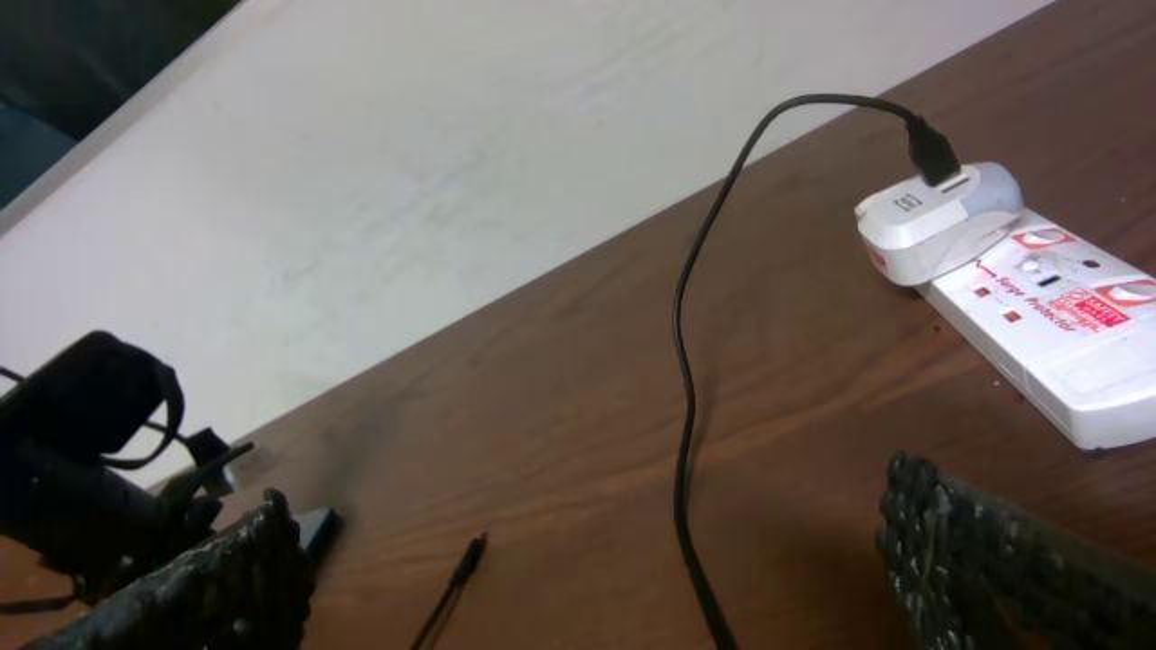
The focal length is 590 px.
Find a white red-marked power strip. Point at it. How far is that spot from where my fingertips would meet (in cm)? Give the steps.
Where the fingertips would meet: pixel (571, 537), depth ≈ 9.5 cm
White red-marked power strip: pixel (1044, 300), depth ≈ 24.5 cm
Forward = object depth − fingertip depth = 24.5 − 9.5 = 15.0 cm
Right of the fingertips ≈ 20.0 cm
Down from the fingertips ≈ -4.4 cm
Straight-line distance = √(forward² + right² + down²) = √(15.0² + 20.0² + (-4.4)²) = 25.4 cm
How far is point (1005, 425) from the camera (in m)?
0.241
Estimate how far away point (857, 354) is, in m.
0.314
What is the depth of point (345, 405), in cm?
67.0
